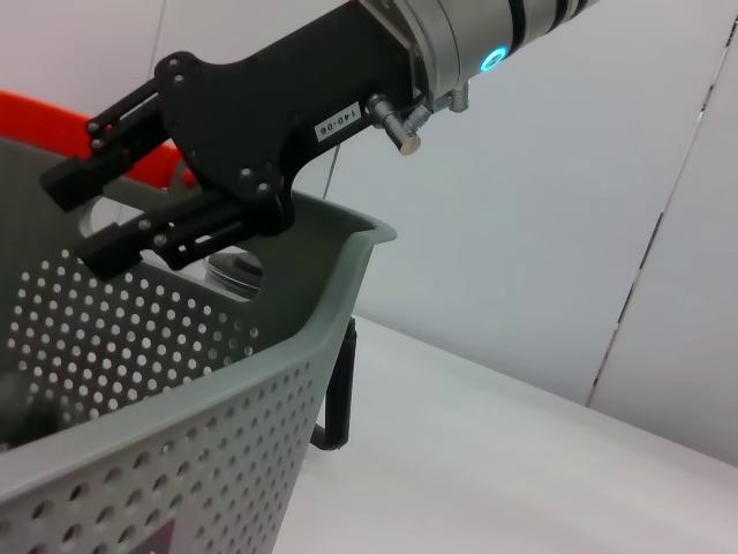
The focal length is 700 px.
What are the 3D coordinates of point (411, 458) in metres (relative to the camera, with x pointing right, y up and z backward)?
(0.038, -0.136, -0.542)

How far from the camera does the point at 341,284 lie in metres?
0.253

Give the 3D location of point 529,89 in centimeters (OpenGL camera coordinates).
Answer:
(19.2, 22.0, -80.6)

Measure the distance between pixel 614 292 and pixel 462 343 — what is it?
0.186 metres

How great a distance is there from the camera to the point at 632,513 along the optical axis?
0.572 metres

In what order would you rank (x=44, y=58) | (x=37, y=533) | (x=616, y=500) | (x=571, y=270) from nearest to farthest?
(x=37, y=533)
(x=44, y=58)
(x=616, y=500)
(x=571, y=270)

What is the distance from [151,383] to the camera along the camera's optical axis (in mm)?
381

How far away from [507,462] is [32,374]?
0.376 metres

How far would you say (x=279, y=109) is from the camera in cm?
27.0

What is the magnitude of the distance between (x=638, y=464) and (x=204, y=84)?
0.578 m

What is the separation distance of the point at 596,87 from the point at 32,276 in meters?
0.629

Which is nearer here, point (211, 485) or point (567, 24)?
point (211, 485)

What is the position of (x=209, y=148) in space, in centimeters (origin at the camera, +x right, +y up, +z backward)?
(-5.8, 5.1, -26.9)

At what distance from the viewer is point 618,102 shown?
78.1cm

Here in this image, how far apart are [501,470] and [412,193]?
0.395 m

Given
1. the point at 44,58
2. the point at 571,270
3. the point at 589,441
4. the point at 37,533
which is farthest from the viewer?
the point at 571,270

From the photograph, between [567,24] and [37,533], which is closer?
[37,533]

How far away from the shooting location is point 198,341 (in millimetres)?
368

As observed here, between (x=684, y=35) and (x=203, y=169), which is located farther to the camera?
(x=684, y=35)

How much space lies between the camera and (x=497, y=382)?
79.7cm

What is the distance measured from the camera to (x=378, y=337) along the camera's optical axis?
82.6 cm

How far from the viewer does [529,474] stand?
58.2 cm

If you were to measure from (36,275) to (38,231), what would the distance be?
0.024 metres
